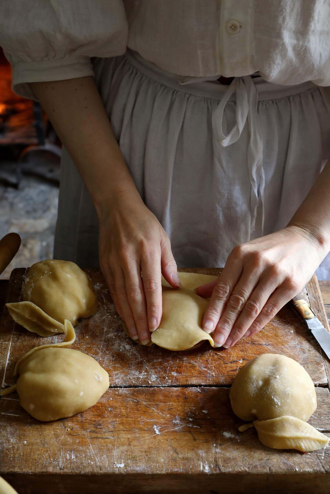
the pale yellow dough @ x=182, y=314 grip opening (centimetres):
8.5
